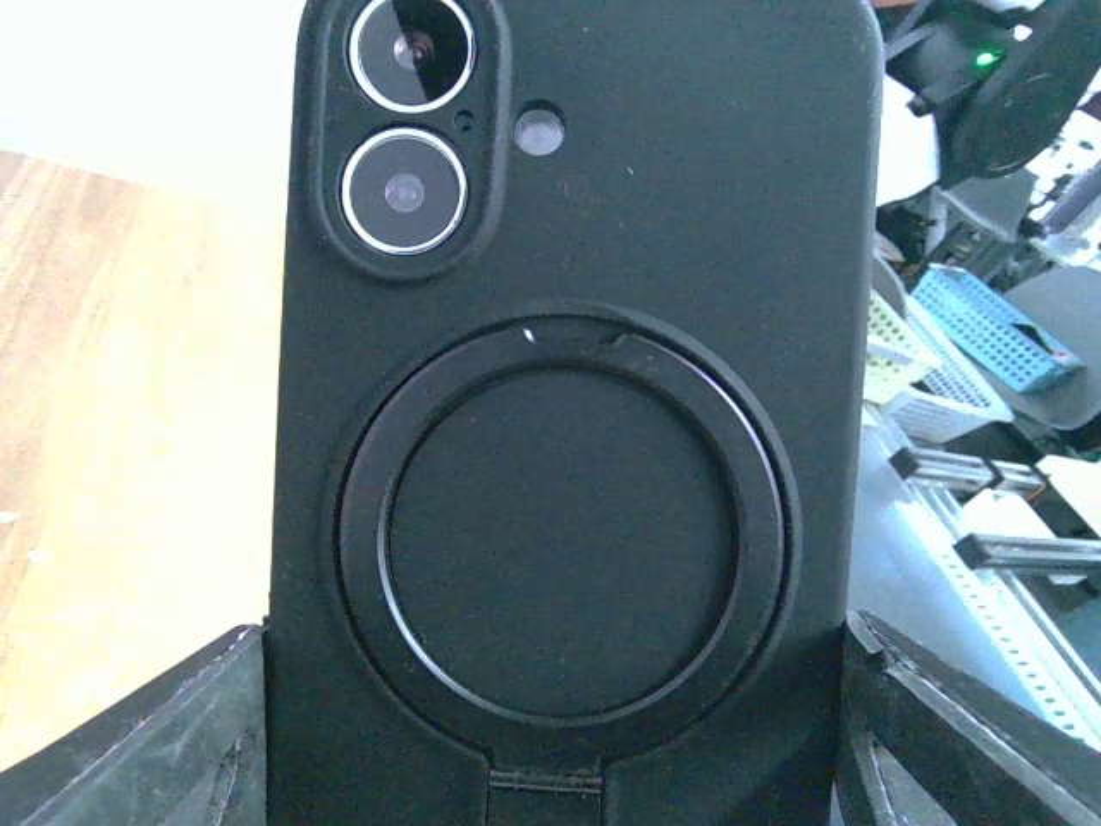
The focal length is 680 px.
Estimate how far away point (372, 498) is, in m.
0.08
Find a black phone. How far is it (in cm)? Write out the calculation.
Pixel: (578, 222)
Endpoints: (280, 397), (857, 426)
Size in the image = sqrt((857 - 280)**2 + (426 - 397)**2) = 578 px
True size ~ 7.2 cm
Distance from the camera = focal length * true size / size in the image = 680 * 7.2 / 578 = 8.5 cm
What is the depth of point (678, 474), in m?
0.08
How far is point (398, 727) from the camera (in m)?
0.09
